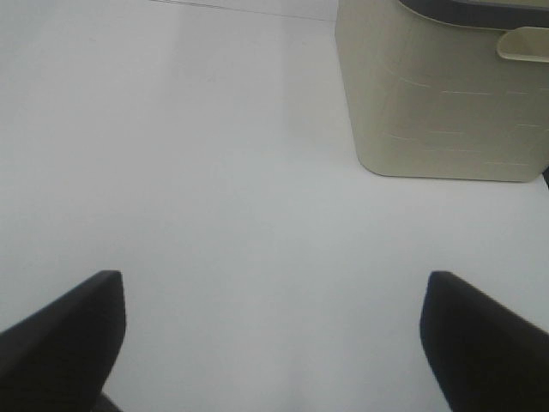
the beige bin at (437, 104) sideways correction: right: 6 inches
